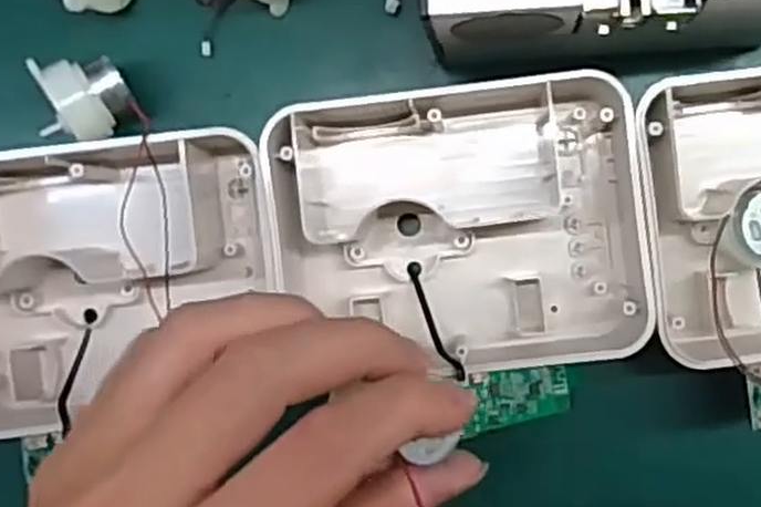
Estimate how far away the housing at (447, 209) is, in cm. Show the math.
Opposite edges: (272, 223), (644, 223)
True span ~ 13.5 cm
Span in the image = 644 - 272 = 372 px
Focal length ~ 850 px
Distance = focal length * true span / span in the image = 850 * 13.5 / 372 = 30.8 cm
